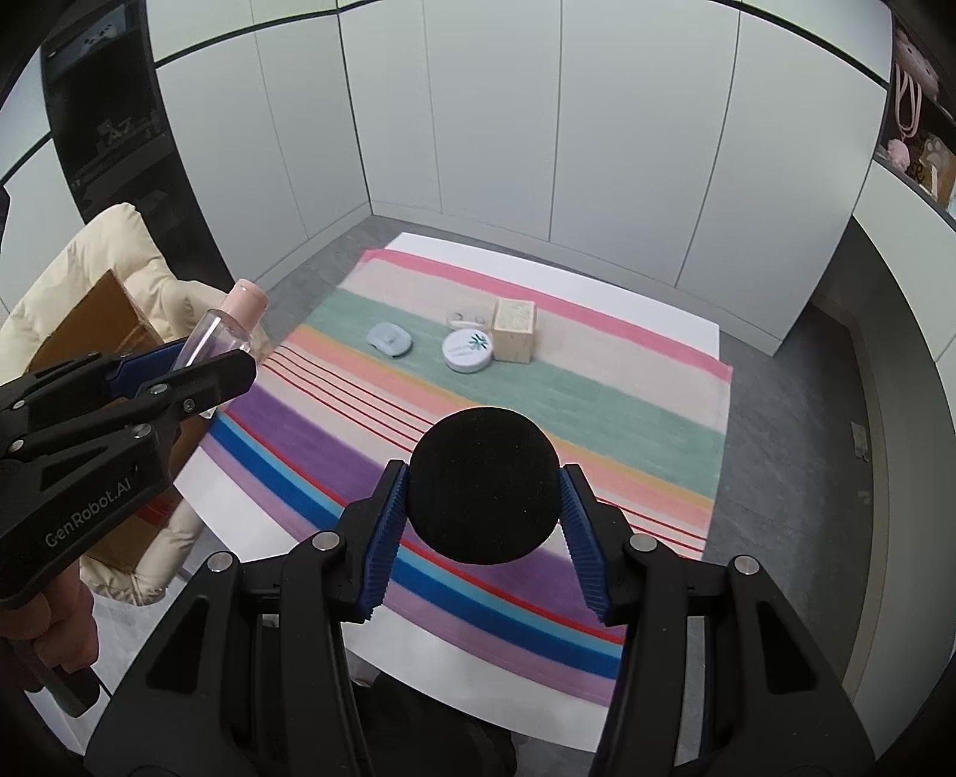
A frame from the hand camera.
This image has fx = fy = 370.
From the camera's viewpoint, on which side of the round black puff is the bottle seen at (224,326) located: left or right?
left

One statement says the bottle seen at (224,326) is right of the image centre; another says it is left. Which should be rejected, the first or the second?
the first

